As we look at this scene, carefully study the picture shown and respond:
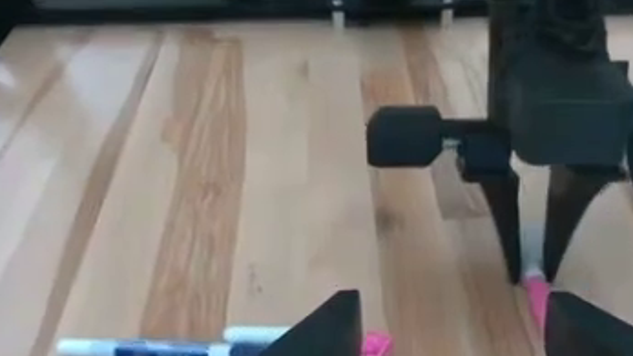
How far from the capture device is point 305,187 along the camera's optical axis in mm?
409

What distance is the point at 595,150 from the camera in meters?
0.24

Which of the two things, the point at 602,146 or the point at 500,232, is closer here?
the point at 602,146

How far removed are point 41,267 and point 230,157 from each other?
139mm

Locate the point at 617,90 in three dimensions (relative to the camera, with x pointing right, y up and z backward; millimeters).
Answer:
(126, 37, -235)

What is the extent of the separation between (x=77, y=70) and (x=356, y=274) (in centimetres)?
33.1

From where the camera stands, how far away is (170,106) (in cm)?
49.0

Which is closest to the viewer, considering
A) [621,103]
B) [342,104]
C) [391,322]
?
[621,103]

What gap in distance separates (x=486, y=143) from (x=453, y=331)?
10.3 centimetres

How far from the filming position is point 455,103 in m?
0.47

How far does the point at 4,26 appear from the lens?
0.60 metres

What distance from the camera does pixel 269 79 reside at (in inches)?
20.32

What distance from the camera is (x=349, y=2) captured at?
57.6 centimetres

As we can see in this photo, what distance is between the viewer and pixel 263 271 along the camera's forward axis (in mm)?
353

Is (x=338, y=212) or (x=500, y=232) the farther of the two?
(x=338, y=212)

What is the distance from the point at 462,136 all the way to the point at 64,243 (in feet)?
0.81

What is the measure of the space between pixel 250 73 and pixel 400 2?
16.6 centimetres

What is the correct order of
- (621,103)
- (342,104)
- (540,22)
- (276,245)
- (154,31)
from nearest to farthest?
(621,103)
(540,22)
(276,245)
(342,104)
(154,31)

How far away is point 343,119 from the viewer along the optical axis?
467 millimetres

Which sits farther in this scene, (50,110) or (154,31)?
(154,31)

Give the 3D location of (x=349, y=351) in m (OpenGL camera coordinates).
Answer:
(0.005, -0.026, -0.087)

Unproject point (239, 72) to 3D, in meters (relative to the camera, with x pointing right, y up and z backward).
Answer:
(-0.063, 0.090, -0.526)

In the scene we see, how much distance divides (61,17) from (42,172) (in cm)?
22.8
